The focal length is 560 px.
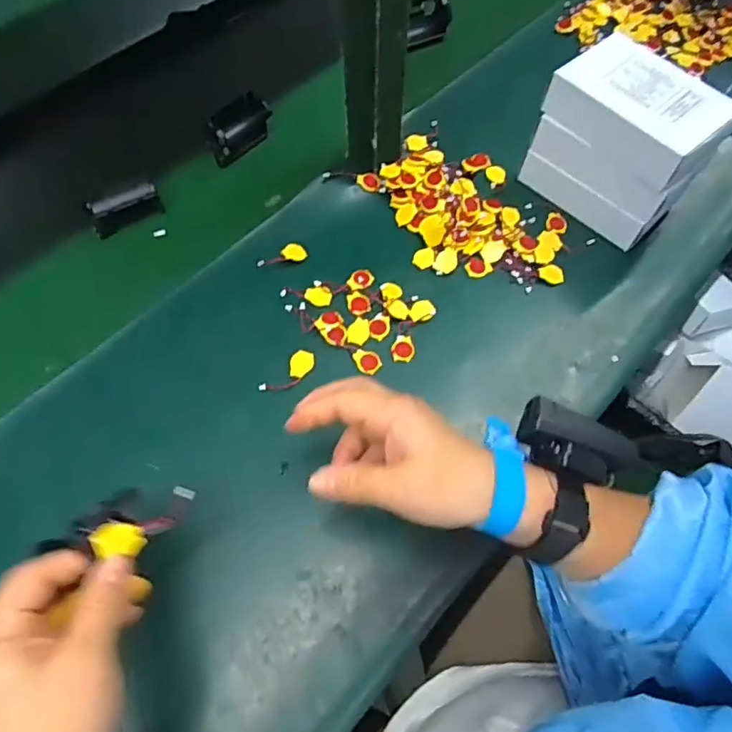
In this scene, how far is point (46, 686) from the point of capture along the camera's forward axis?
26.7 centimetres

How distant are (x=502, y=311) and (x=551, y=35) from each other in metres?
0.446

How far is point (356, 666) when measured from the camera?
1.272ft

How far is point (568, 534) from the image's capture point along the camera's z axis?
33.0 cm

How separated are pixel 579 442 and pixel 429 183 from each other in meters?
0.322

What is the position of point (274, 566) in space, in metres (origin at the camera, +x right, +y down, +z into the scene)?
(-0.068, 0.150, 0.418)

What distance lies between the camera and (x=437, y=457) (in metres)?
0.330

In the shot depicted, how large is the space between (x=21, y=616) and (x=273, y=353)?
0.262 meters

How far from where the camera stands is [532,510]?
0.335 metres

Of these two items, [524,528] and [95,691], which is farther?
[524,528]

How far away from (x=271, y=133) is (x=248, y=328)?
26.2 centimetres

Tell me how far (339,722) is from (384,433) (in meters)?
0.204

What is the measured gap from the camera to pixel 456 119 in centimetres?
64.0

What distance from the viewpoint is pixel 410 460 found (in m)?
0.331

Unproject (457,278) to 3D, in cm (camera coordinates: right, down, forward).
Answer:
(8.8, -8.4, 53.4)

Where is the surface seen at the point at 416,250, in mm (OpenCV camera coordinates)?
(50, -113, 545)

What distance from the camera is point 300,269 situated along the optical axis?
52.8 cm

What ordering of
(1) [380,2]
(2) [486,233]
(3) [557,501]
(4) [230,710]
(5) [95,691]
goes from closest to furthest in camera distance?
1. (5) [95,691]
2. (3) [557,501]
3. (4) [230,710]
4. (1) [380,2]
5. (2) [486,233]

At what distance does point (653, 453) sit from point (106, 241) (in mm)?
636

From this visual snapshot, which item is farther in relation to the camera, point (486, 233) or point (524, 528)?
point (486, 233)

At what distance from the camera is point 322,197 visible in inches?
22.36

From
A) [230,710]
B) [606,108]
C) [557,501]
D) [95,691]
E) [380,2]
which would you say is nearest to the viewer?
[95,691]

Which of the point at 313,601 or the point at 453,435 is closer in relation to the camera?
the point at 453,435
